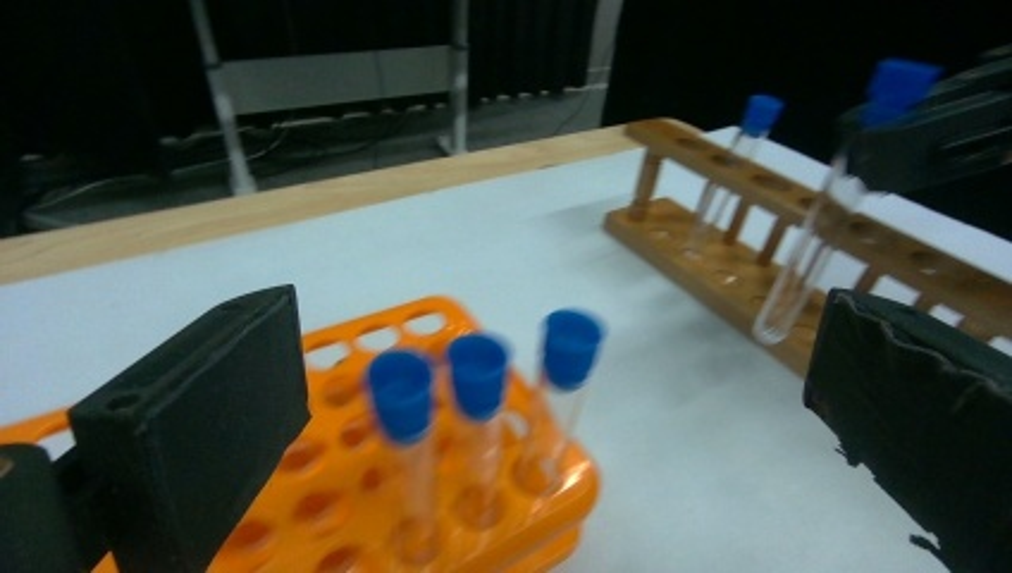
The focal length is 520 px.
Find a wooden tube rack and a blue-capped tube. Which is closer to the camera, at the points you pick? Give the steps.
Wooden tube rack: pixel (729, 273), depth ≈ 34.6 cm
Blue-capped tube: pixel (574, 330), depth ≈ 13.8 cm
Depths: 13.8 < 34.6
Closer to the camera: blue-capped tube
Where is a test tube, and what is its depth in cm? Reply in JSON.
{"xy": [764, 106], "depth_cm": 28.4}
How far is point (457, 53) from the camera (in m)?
1.716
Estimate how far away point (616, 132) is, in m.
0.628
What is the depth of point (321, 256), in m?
0.353
